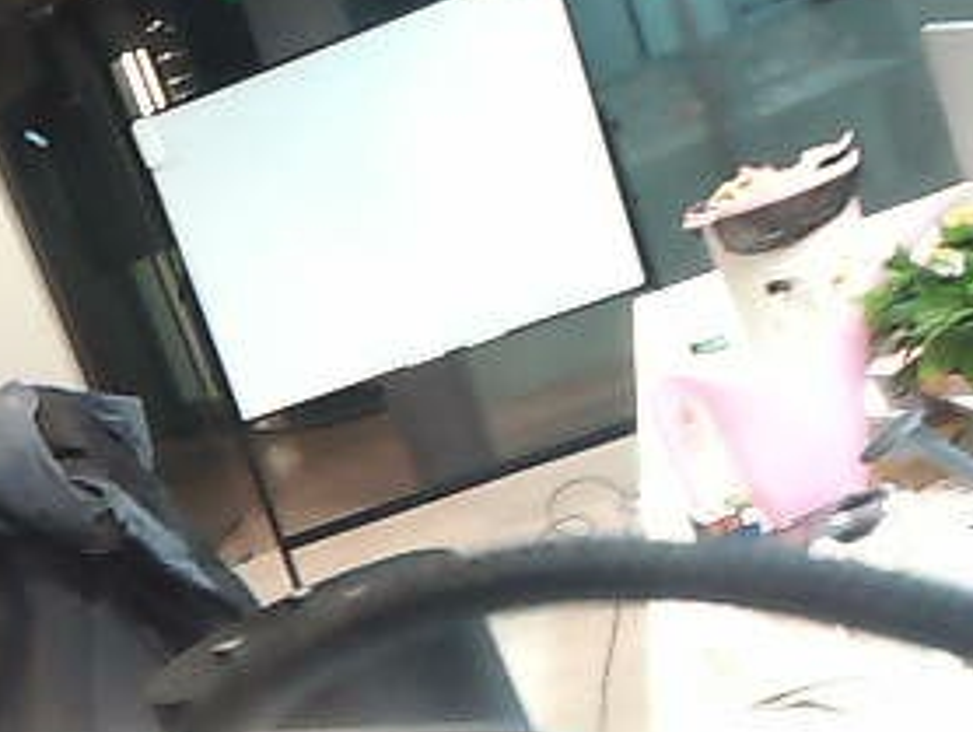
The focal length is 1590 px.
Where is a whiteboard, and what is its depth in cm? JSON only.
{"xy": [393, 197], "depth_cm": 439.1}
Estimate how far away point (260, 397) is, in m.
4.611
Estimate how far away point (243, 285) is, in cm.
453.4
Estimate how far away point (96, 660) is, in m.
1.659
